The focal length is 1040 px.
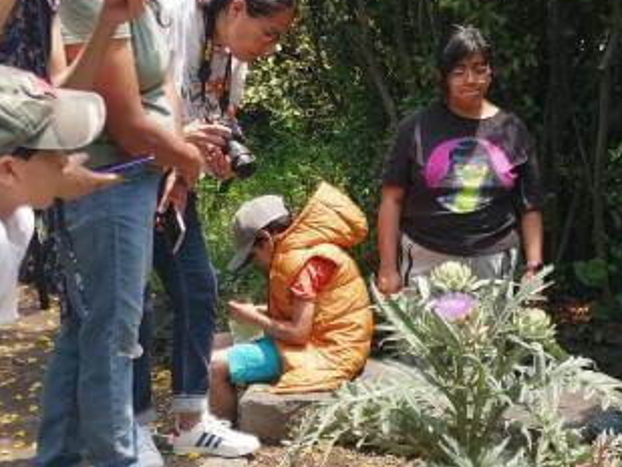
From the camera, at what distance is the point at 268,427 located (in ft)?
12.3

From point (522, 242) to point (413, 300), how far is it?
1.27m

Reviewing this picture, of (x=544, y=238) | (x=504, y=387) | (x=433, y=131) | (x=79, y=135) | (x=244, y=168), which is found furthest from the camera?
(x=544, y=238)

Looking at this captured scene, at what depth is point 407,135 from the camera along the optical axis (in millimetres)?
4092

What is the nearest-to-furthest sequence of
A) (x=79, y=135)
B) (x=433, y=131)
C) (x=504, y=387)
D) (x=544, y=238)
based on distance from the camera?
(x=79, y=135) → (x=504, y=387) → (x=433, y=131) → (x=544, y=238)

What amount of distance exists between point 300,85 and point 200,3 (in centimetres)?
413

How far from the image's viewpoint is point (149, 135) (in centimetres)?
283

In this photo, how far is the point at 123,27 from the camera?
8.99 feet

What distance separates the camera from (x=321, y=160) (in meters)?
6.55

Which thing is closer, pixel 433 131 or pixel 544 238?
pixel 433 131

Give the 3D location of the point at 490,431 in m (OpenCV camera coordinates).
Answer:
(0.51, 0.56, 2.92)

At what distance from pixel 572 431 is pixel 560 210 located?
2.01 m

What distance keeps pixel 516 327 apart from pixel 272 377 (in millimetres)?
1311

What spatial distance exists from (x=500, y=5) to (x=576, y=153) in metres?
0.80

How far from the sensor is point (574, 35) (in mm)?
4552

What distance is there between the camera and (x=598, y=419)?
136 inches

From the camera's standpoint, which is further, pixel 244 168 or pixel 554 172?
pixel 554 172

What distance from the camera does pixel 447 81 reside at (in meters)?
4.01

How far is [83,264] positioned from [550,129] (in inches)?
97.8

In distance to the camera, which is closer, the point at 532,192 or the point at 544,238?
the point at 532,192

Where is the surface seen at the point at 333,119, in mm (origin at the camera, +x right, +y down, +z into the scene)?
(152, -760, 6960)

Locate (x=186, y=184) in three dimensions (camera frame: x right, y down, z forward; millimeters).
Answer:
(-383, -152, 3255)

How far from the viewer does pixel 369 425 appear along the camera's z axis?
3095 mm
